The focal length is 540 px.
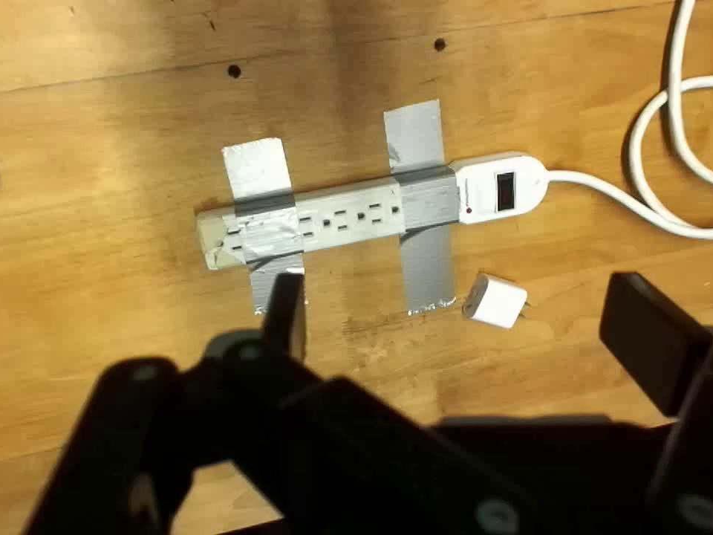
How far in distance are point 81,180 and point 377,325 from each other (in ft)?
0.907

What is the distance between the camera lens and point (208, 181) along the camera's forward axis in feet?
1.443

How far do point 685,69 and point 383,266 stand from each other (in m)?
0.315

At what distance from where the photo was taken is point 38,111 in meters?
0.401

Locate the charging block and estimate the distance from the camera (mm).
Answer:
[499, 301], 495 mm

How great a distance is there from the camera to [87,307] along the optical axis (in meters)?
0.462

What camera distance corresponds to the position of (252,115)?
42.6 cm

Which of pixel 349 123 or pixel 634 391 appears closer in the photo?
pixel 349 123

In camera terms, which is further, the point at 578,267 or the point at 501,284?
the point at 578,267

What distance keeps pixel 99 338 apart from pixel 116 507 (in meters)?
0.442

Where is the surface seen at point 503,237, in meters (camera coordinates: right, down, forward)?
(0.136, -0.028, 0.502)

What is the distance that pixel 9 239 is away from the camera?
43.1 cm

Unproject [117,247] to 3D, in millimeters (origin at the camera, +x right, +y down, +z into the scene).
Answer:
(-194, -16, 447)

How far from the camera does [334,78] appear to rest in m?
0.427

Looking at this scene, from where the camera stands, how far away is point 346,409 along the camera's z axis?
0.088 meters

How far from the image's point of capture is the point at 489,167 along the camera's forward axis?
1.456 ft

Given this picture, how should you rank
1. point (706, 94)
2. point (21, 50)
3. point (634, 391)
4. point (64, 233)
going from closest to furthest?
point (21, 50)
point (64, 233)
point (706, 94)
point (634, 391)

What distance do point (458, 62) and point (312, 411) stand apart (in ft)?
1.333
